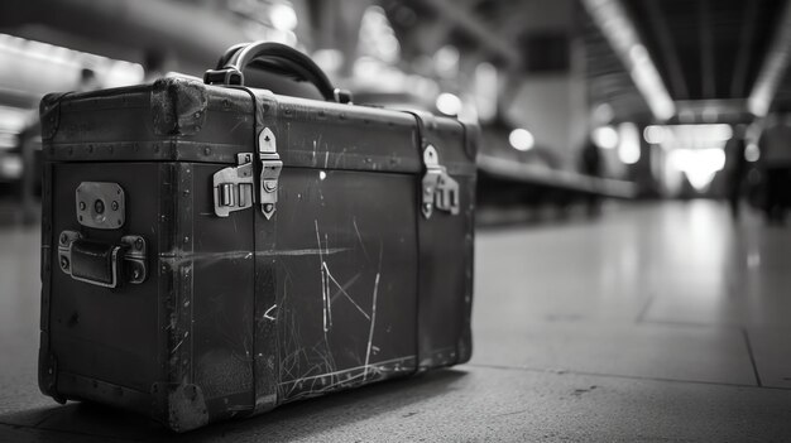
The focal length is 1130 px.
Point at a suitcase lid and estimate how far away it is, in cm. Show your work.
Pixel: (245, 121)
Edge pixels: (41, 114), (473, 133)
Size in pixels = √((473 - 41)² + (133 - 114)²) = 432 px
Actual size ≈ 45.8 cm
Distance from the camera = focal length × actual size / size in pixels = 1130 × 45.8 / 432 = 119.8 cm
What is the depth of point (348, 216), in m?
1.282
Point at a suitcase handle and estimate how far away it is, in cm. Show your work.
Pixel: (273, 64)
Edge pixels: (220, 58), (350, 94)
Size in pixels = √((350 - 220)² + (94 - 58)²) = 135 px
Actual size ≈ 16.0 cm
Distance from the camera = focal length × actual size / size in pixels = 1130 × 16.0 / 135 = 133.9 cm
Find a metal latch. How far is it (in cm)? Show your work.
Pixel: (268, 172)
Edge pixels: (268, 128), (268, 218)
Size in pixels = 218 - 128 = 90 px
Actual size ≈ 9.5 cm
Distance from the camera = focal length × actual size / size in pixels = 1130 × 9.5 / 90 = 119.3 cm
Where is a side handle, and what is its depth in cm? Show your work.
Pixel: (102, 260)
Edge pixels: (58, 254), (147, 266)
Size in pixels = √((147 - 58)² + (266 - 254)²) = 90 px
Actual size ≈ 9.0 cm
Distance from the camera = focal length × actual size / size in pixels = 1130 × 9.0 / 90 = 113.0 cm
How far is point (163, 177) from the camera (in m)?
1.100
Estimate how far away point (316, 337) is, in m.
1.244
